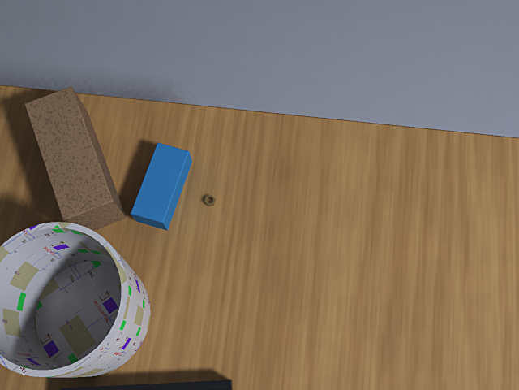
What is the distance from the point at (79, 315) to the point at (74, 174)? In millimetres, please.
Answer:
131 millimetres.
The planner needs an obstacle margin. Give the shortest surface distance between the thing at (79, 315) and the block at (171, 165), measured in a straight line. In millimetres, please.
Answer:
41 millimetres.
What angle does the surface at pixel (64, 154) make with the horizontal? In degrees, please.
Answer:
0°.
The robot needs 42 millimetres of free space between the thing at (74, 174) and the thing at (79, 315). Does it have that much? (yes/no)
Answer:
No.
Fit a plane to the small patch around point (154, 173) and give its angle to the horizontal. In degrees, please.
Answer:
0°.
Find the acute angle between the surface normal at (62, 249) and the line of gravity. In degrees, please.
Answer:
88°.
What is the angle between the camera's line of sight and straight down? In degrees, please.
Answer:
18°.
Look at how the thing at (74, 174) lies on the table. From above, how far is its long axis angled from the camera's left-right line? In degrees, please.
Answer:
67°.
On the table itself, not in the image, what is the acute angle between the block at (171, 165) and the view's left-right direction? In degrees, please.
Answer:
73°.
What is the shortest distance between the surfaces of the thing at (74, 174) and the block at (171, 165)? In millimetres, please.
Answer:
10 millimetres.
